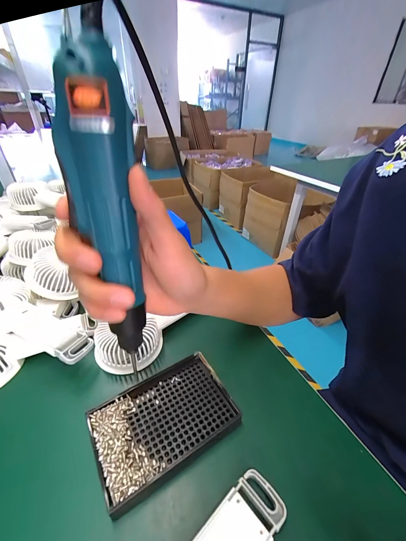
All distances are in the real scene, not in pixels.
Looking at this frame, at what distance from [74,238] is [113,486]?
0.21 metres

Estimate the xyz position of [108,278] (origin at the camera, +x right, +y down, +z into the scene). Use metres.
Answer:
(-0.067, 0.006, 0.169)

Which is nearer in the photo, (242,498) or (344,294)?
(242,498)

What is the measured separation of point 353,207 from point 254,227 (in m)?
1.76

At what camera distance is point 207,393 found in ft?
0.89

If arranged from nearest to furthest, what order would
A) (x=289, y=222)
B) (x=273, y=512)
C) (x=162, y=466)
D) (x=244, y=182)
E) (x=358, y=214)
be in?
(x=273, y=512)
(x=162, y=466)
(x=358, y=214)
(x=289, y=222)
(x=244, y=182)

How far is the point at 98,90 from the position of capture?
0.407ft

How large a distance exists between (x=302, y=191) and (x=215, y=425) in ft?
4.01

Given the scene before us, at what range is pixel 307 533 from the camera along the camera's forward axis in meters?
0.20

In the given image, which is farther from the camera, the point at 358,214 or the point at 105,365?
the point at 105,365

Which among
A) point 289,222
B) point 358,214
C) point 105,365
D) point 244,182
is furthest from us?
point 244,182

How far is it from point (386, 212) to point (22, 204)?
61.5 cm

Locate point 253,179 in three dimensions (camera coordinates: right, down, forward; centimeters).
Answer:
(42.8, -76.9, 201.7)

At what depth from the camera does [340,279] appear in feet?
0.93

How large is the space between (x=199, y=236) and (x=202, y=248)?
13.8 cm

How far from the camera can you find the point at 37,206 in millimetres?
494

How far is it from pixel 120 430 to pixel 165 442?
46mm

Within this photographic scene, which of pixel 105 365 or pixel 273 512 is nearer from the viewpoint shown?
pixel 273 512

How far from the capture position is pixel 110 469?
20.9cm

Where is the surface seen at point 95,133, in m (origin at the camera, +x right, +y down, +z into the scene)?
(-0.059, -0.075, 0.130)

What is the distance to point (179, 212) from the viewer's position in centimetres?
164.9

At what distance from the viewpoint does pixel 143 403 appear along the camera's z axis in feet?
0.85

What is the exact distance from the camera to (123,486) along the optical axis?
7.94 inches
